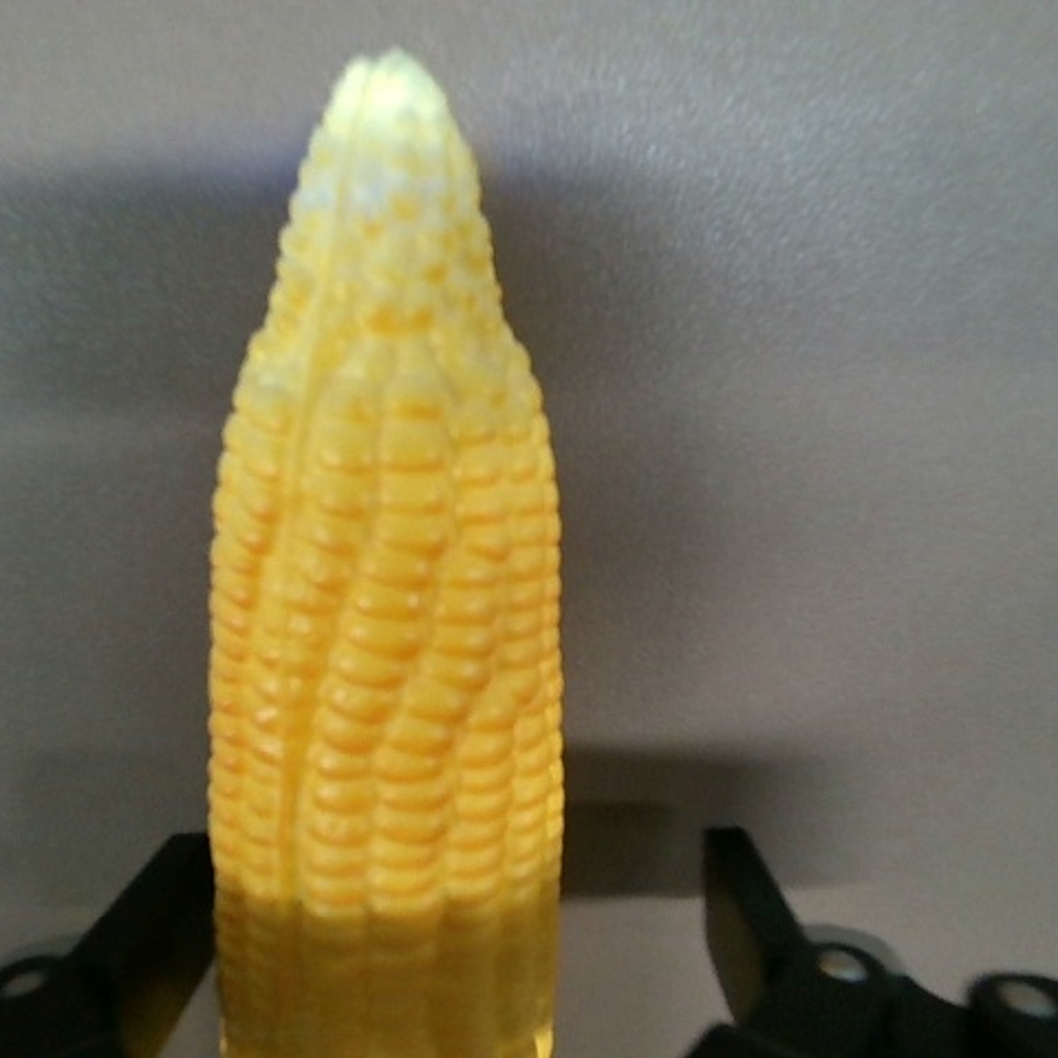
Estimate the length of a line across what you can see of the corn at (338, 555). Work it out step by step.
True size ~ 4.1 cm
Edges: (212, 555), (558, 555)
Size in the image = 558 - 212 = 346 px
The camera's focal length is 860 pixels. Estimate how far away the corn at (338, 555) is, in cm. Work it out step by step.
Depth = focal length * true size / size in the image = 860 * 4.1 / 346 = 10.2 cm
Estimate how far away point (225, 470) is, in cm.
9.9
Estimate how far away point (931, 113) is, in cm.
10.8
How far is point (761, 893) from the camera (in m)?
0.12
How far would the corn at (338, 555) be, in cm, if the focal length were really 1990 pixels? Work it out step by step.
Depth = focal length * true size / size in the image = 1990 * 4.1 / 346 = 23.6 cm
